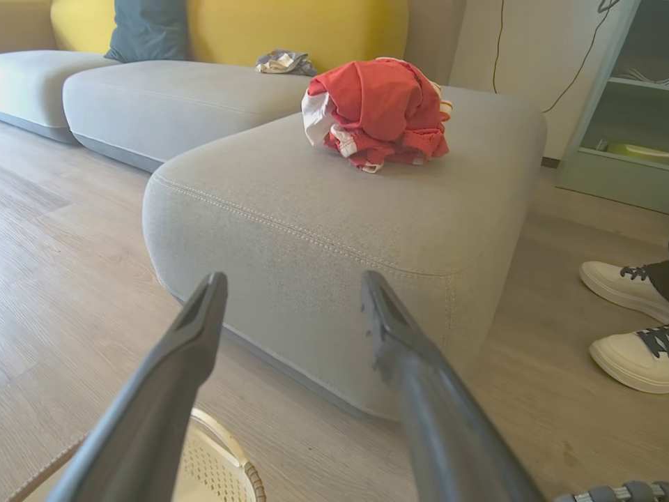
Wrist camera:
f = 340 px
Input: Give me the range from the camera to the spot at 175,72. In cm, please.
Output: ~113.7 cm
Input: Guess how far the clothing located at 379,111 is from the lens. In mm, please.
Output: ~459 mm
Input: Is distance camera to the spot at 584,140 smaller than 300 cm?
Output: yes
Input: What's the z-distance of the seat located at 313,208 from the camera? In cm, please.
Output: ~42.9 cm
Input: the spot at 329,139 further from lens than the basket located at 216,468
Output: yes
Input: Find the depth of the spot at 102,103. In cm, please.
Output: ~112.3 cm
